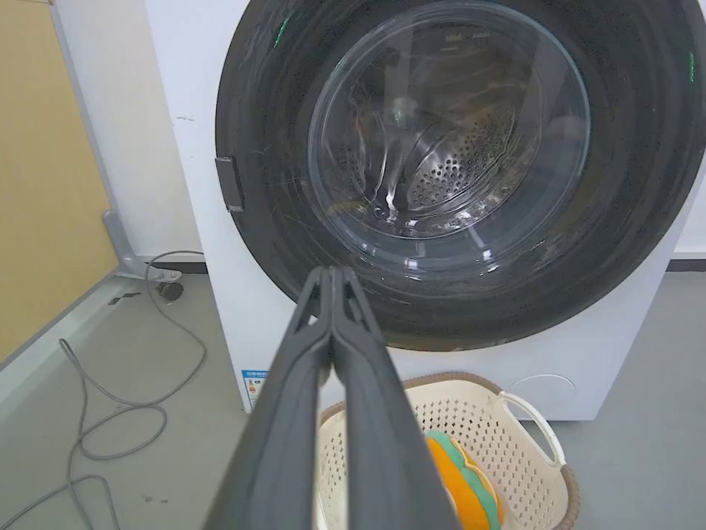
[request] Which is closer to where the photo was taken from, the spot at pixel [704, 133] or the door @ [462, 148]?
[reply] The spot at pixel [704, 133] sits closer.
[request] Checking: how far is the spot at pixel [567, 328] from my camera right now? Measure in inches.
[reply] The camera is 20.4 inches from the spot at pixel [567, 328].
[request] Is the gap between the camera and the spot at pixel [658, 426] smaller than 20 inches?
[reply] nope
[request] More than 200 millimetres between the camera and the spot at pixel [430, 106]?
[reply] yep
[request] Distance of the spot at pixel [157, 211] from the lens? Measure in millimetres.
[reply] That's 1060 millimetres.
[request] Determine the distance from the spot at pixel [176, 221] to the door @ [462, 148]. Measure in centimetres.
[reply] The distance is about 92.4 centimetres.
